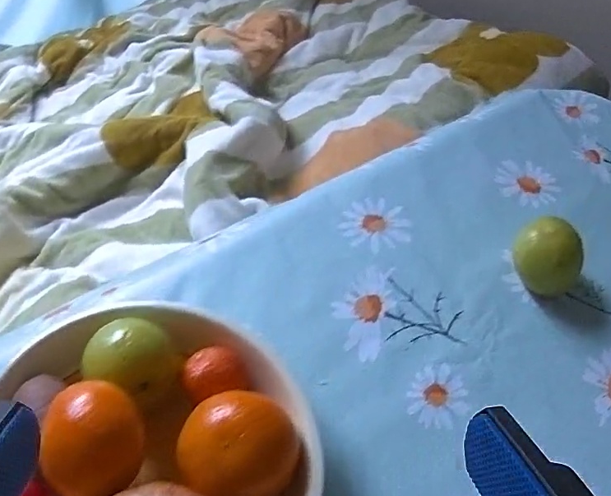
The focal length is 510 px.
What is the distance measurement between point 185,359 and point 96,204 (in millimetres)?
510

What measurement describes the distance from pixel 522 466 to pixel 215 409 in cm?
18.1

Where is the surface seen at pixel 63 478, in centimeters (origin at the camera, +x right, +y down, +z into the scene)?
(-11.4, 11.1, 20.5)

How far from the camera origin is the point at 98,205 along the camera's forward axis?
71.5 centimetres

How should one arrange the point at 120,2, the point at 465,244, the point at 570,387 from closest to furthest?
the point at 570,387 < the point at 465,244 < the point at 120,2

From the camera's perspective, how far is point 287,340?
1.093 feet

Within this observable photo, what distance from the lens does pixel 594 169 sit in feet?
1.463

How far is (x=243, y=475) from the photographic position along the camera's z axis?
8.68 inches

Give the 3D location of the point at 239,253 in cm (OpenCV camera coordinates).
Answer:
(-5.0, 0.4, 38.5)

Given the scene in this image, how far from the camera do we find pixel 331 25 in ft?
3.486

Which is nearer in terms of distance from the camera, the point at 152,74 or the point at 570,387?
the point at 570,387

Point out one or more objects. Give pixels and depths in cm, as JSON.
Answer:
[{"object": "loose green apple", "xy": [547, 257], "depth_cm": 32.4}]

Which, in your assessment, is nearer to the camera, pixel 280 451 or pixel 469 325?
pixel 280 451

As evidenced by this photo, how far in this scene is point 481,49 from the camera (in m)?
0.815

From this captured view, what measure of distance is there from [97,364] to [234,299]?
0.395ft

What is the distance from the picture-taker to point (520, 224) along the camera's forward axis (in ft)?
1.303

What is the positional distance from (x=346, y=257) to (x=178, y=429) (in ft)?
0.584

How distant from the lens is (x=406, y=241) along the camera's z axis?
386 millimetres
